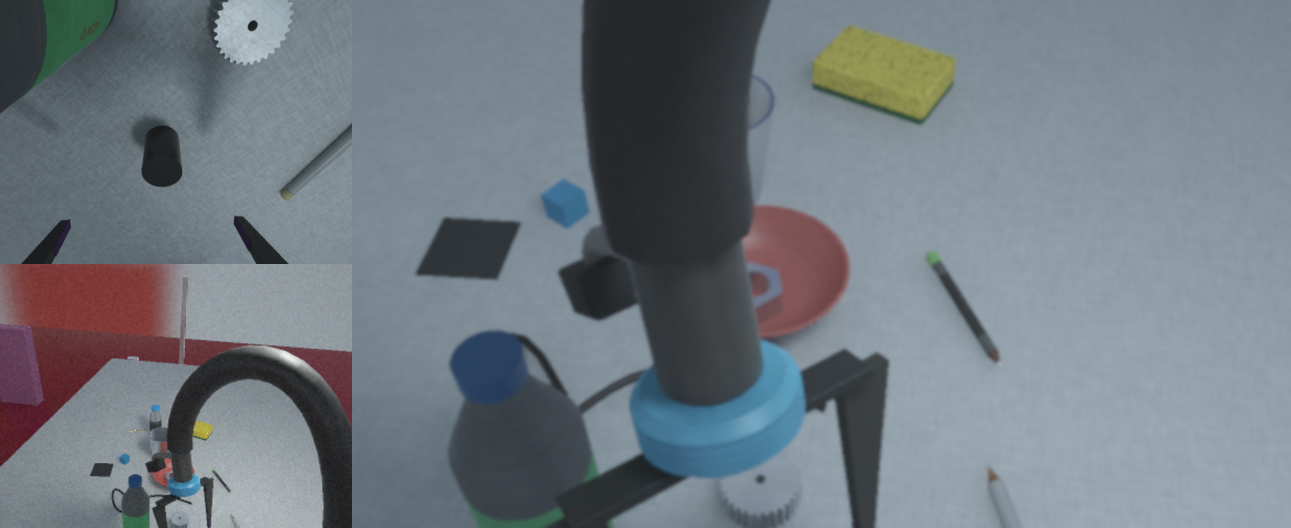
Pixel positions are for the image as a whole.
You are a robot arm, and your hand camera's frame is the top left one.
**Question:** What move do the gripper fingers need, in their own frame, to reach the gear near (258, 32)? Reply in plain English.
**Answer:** Roughly 7.0 cm right, 11.7 cm up and 3.8 cm forward.

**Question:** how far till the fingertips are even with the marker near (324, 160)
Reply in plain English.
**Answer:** 7.4 cm more.

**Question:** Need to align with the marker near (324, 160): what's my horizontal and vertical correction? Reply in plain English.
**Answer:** Move 16.7 cm right and 1.2 cm up.

